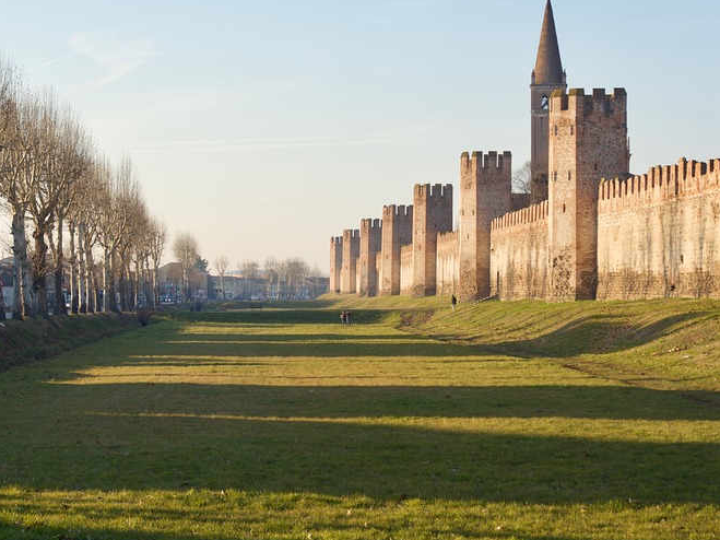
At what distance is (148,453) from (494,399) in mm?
7994

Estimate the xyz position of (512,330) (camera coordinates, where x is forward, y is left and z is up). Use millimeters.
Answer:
(42547, -6417, -2541)

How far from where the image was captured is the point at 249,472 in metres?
11.4

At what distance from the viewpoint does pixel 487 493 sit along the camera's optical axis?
10.2 metres

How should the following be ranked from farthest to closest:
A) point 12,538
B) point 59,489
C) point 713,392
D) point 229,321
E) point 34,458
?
point 229,321
point 713,392
point 34,458
point 59,489
point 12,538

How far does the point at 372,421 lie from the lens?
16.0 metres

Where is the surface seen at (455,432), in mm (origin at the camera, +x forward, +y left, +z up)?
(14637, -1370, -2338)

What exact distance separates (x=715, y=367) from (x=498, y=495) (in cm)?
1447

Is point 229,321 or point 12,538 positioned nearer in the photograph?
point 12,538

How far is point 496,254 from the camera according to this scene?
2721 inches

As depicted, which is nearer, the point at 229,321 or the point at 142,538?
the point at 142,538

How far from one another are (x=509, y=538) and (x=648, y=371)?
1743 cm

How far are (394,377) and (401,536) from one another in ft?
52.4

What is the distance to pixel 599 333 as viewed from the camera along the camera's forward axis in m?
33.3

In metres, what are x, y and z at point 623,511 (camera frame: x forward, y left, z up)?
(9.30, -2.40, -2.20)

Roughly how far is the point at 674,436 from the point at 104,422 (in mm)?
8657

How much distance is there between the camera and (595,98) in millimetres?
49025

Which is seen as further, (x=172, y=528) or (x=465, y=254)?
(x=465, y=254)

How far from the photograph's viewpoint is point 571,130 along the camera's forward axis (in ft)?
161

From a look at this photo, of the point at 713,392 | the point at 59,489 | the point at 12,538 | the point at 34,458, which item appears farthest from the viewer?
the point at 713,392

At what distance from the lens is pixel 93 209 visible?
5835 cm

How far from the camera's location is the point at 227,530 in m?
8.57

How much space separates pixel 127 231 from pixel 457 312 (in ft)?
76.5
